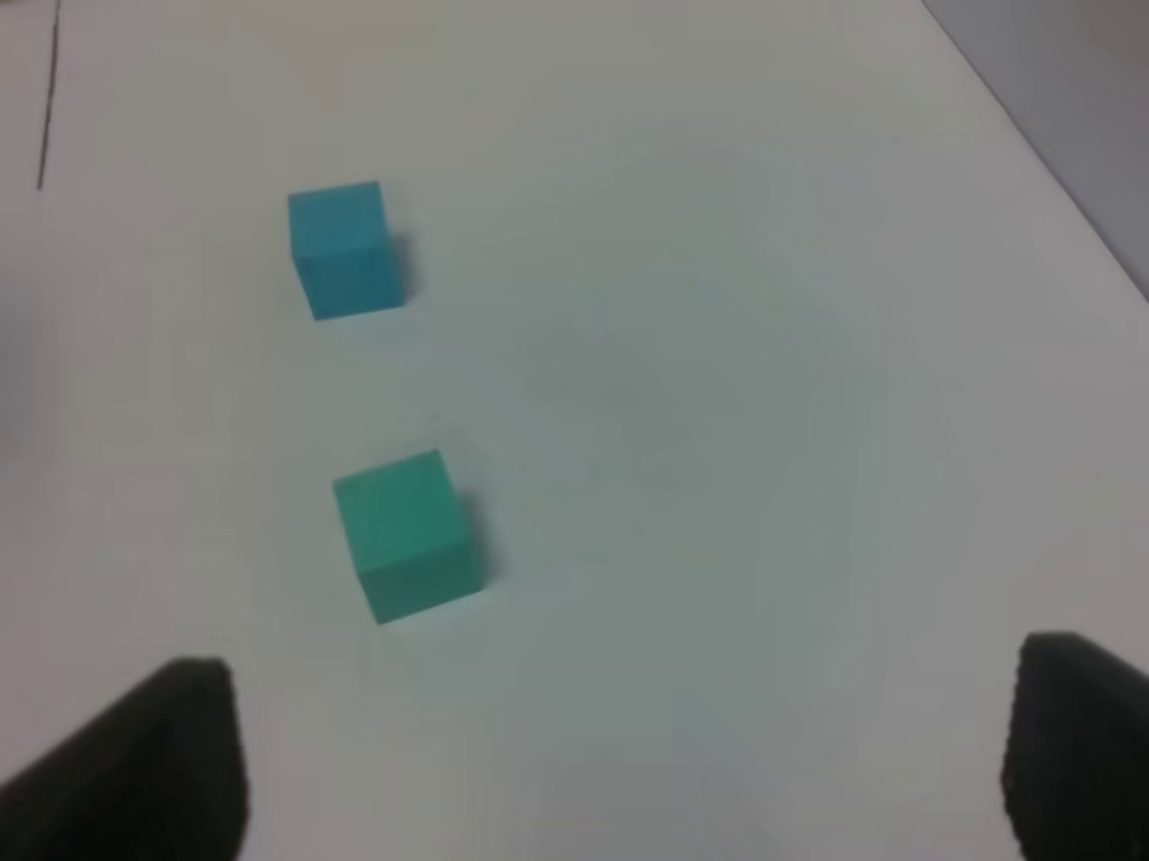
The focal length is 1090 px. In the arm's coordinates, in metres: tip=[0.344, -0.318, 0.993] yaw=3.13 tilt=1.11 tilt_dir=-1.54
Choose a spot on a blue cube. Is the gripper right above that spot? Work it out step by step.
Blue cube: pixel (343, 248)
Spot straight below the gripper: below the picture
Gap right in the picture ≈ -0.097 m
Gap up in the picture ≈ 0.284 m
Picture right, in the arm's axes = (cos(yaw), sin(yaw)) = (cos(3.13), sin(3.13)) = (-1.000, 0.012)
Picture up, in the arm's axes = (-sin(yaw), cos(yaw)) = (-0.012, -1.000)
Move = gap right × picture right + gap up × picture up = -0.097 × (-1.000, 0.012) + 0.284 × (-0.012, -1.000) = (0.094, -0.285) m
Target = tip + move = (0.344, -0.318) + (0.094, -0.285) = (0.438, -0.603) m
Length of the move = √(0.094² + (-0.285)²) = 0.300 m
Lined up (within 0.02 m)? 0.300 ≥ 0.02, so no
